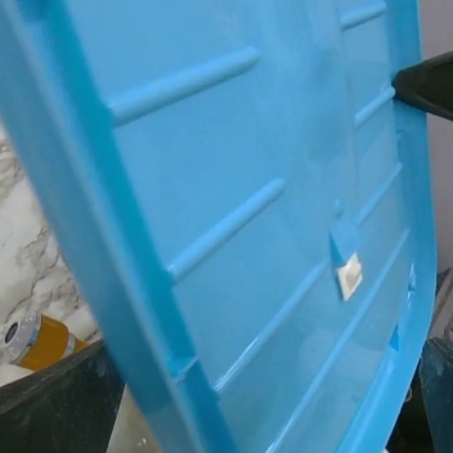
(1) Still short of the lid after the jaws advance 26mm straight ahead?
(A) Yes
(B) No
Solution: A
